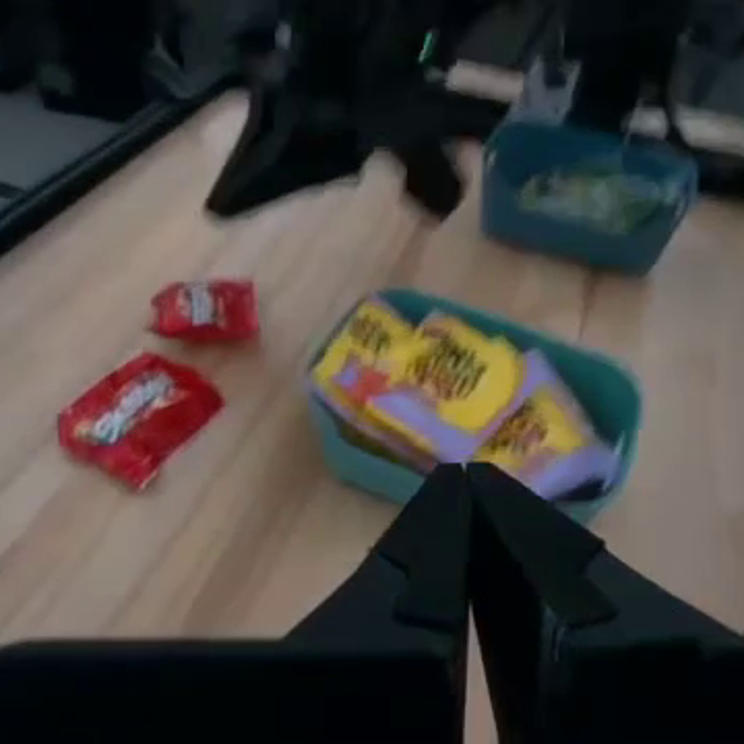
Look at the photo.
the shiny red candy packet near (205,308) long side - 0.061 metres.
